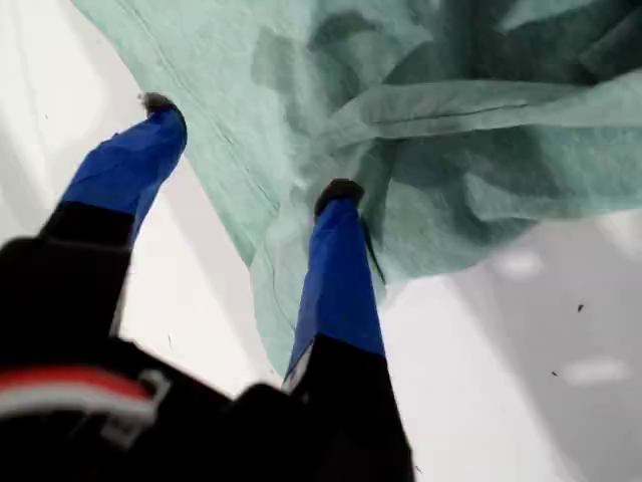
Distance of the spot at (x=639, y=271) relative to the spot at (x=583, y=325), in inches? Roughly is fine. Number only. 1
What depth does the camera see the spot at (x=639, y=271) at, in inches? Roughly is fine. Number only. 6
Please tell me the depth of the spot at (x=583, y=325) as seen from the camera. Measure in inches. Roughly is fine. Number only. 7
